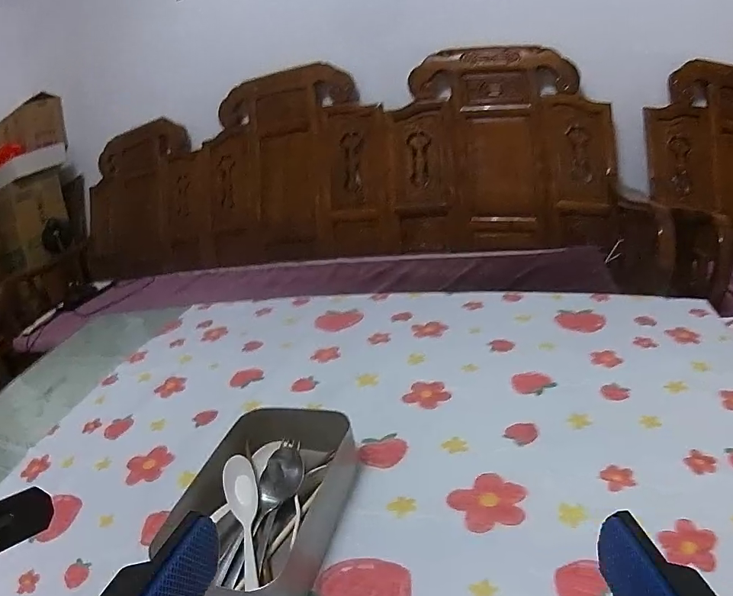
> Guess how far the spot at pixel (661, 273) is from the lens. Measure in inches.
29.4 inches
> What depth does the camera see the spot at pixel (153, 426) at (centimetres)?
56.2 centimetres
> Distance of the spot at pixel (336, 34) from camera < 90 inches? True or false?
True
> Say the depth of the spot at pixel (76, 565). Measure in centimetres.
34.7 centimetres
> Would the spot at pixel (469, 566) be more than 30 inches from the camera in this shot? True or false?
False
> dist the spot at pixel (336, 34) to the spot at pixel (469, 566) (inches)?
62.2 inches
